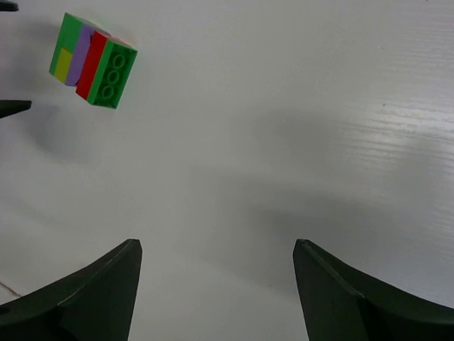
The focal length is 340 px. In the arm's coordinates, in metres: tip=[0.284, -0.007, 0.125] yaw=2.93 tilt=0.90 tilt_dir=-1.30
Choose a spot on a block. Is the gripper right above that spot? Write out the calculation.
Block: at (92, 60)
Spot straight below the gripper: (307, 211)
Gap right in the image: about -0.198 m
Gap up in the image: about 0.137 m
Image right, in the arm's axes = (cos(yaw), sin(yaw)) = (cos(2.93), sin(2.93)) = (-0.978, 0.210)
Image up, in the arm's axes = (-sin(yaw), cos(yaw)) = (-0.210, -0.978)
Move = gap right * image right + gap up * image up = -0.198 * (-0.978, 0.210) + 0.137 * (-0.210, -0.978) = (0.165, -0.176) m
Target = tip + move = (0.284, -0.007) + (0.165, -0.176) = (0.449, -0.183) m
Length of the move = sqrt(0.165^2 + (-0.176)^2) = 0.241 m
Lined up (within 0.02 m)? 0.241 >= 0.02, so no
